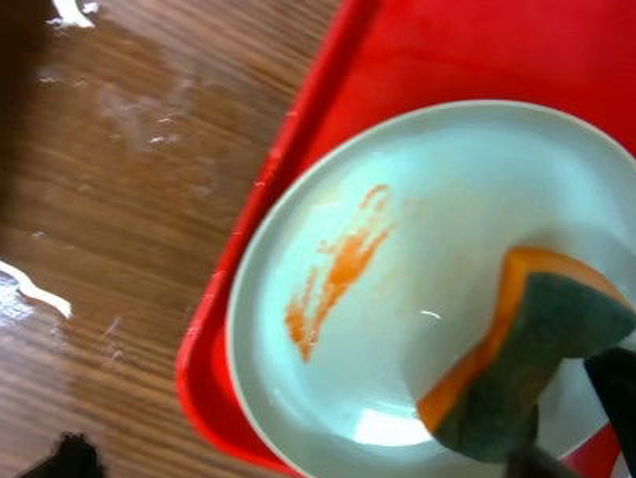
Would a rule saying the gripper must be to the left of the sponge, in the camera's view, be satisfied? Yes
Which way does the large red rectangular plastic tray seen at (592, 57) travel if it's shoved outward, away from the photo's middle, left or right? Right
